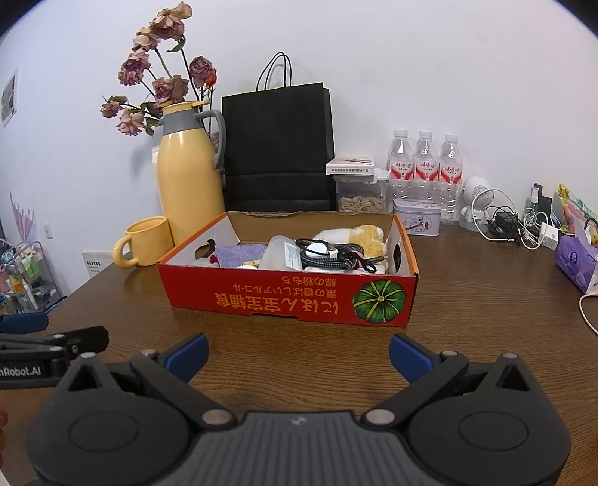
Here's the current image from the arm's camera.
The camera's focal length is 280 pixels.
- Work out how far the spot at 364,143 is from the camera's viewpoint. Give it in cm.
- 61.6 centimeters.
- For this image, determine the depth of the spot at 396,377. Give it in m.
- 0.243 meters.
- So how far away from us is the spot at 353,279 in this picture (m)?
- 0.282 meters.
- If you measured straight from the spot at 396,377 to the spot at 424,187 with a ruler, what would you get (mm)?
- 492 millimeters.
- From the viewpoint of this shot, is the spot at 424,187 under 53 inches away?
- Yes.
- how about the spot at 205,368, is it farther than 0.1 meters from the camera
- Yes.
